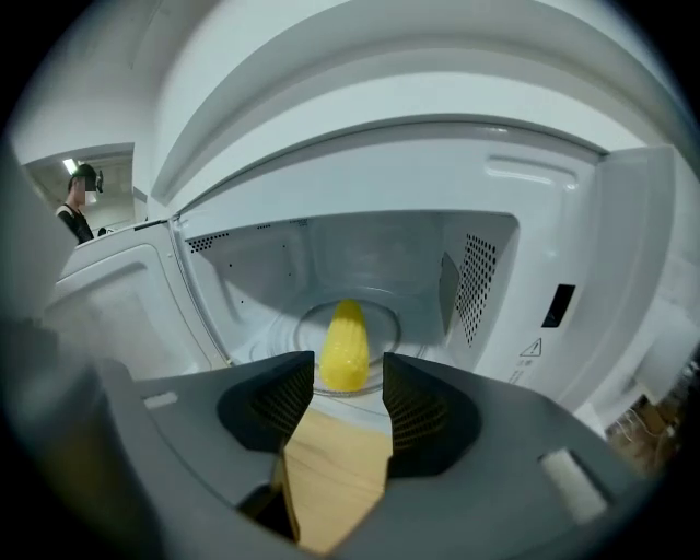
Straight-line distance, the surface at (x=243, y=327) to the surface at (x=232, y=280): 7.9 centimetres.
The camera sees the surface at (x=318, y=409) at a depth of 16.1 centimetres.
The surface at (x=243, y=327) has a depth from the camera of 23.7 centimetres.
